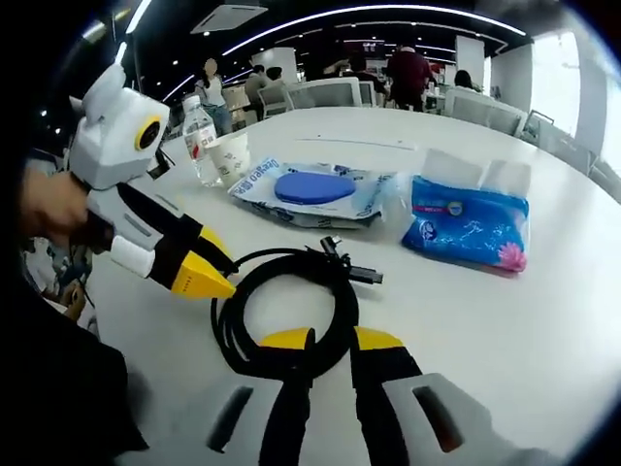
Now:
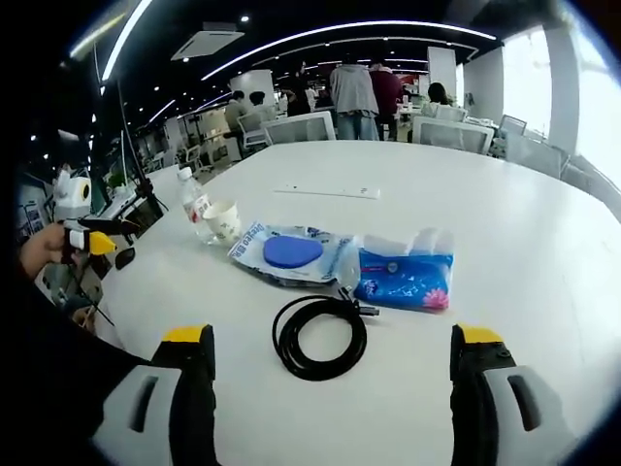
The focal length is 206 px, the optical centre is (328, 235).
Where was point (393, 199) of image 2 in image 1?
hidden
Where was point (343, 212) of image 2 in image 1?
[377, 157]
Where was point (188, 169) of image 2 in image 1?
[196, 96]
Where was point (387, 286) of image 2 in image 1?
[449, 233]
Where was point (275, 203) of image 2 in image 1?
[294, 148]
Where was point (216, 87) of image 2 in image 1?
[238, 64]
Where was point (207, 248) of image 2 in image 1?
[207, 190]
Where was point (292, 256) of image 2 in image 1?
[314, 192]
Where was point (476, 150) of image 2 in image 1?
[509, 133]
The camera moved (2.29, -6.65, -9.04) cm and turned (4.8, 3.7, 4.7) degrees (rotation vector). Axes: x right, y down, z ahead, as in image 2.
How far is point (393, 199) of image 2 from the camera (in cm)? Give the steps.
In image 1: hidden, so can't triangulate
Depth by eye: about 48.1 cm
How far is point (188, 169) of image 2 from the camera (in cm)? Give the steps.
In image 1: (196, 96)
Lens distortion: too large to triangulate
Depth by eye: about 33.5 cm
